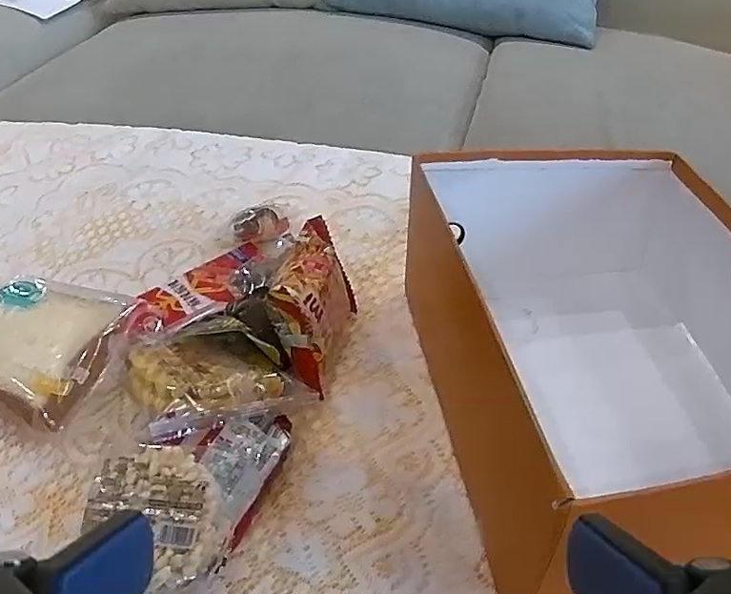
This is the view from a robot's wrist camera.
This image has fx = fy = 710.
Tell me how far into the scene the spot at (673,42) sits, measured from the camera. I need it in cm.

Estimated at 111.2 centimetres.

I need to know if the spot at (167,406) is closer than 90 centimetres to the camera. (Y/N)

Y.

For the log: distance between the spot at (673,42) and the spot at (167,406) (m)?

Looks like 1.097 metres.

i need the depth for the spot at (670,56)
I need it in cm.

It's about 102.7 centimetres away.

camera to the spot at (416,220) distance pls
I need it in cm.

The camera is 48.9 centimetres from the spot at (416,220).

